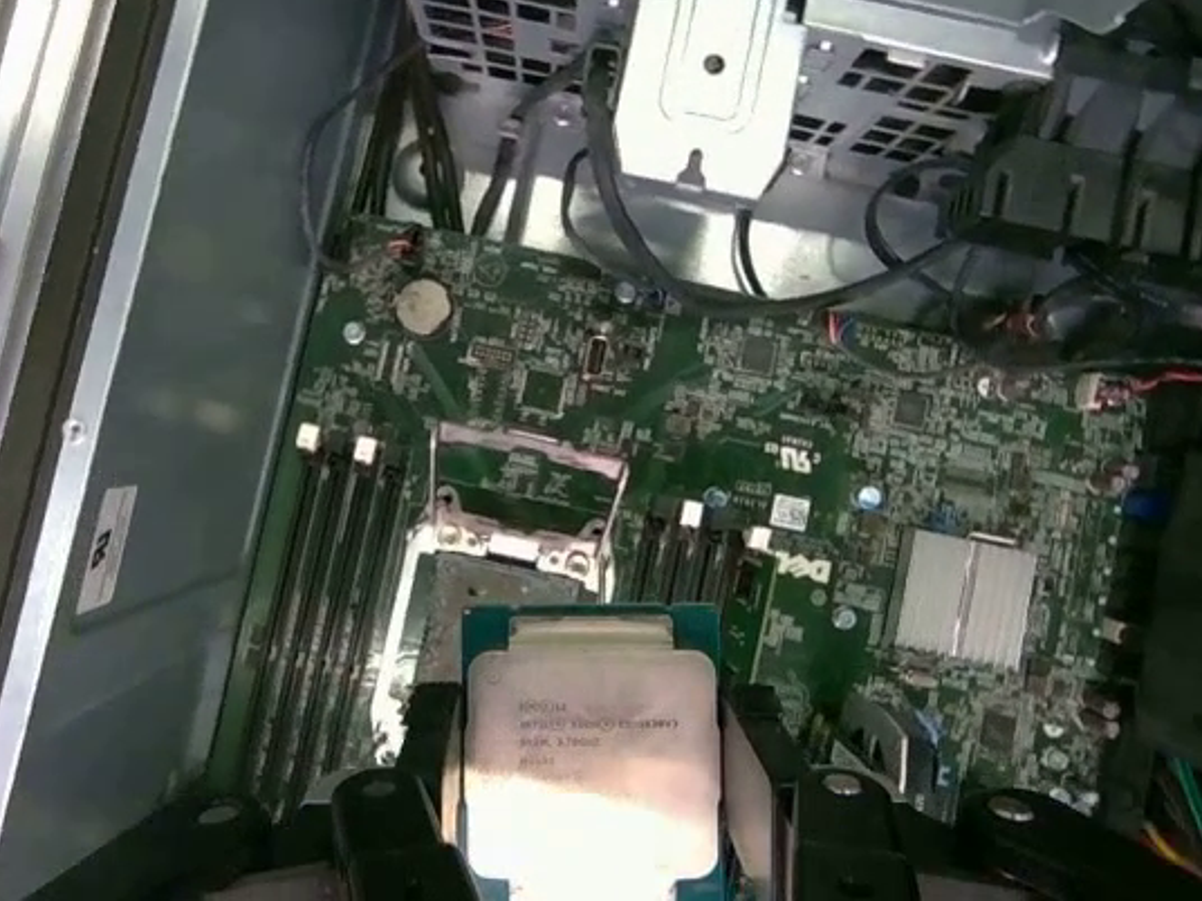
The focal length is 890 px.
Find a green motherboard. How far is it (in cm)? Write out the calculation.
Location: (754, 474)
Edge pixels: (268, 501), (1096, 674)
Size in pixels = sqrt((1096 - 268)^2 + (674 - 501)^2) = 846 px
True size: about 30.3 cm
Depth = focal length * true size / size in pixels = 890 * 30.3 / 846 = 31.9 cm
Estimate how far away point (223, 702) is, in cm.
31.9
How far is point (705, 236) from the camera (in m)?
0.342
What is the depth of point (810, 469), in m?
0.321
